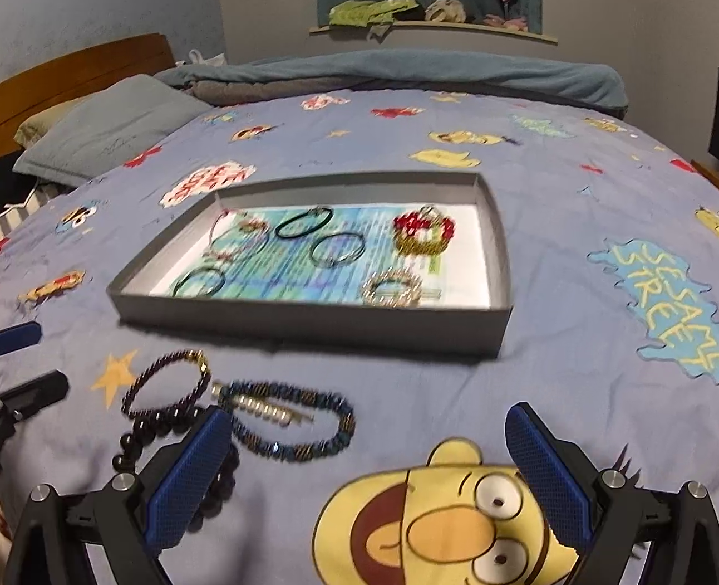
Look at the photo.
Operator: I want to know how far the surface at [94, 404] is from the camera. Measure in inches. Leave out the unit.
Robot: 7.3
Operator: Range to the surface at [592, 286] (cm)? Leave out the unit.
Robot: 21.3
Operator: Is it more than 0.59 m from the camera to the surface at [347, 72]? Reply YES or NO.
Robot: YES.
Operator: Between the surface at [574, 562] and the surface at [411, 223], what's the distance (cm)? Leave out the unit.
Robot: 27.3
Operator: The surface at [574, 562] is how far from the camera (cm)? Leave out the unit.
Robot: 9.0
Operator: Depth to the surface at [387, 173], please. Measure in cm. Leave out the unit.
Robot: 31.9
